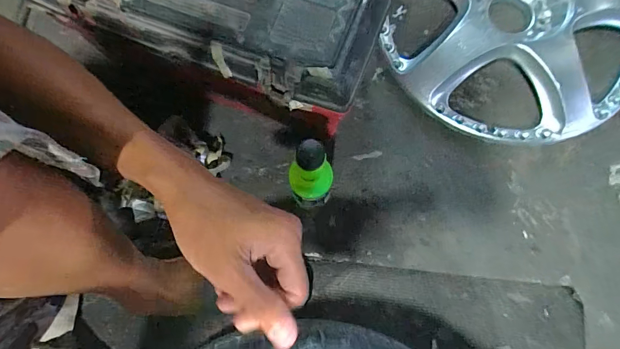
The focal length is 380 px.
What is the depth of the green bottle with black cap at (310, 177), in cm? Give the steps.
Edge pixels: (310, 138), (310, 207)
True size ≈ 8.7 cm
Apparent size = 207 − 138 = 69 px
Distance from the camera = focal length × true size / apparent size = 380 × 8.7 / 69 = 47.9 cm
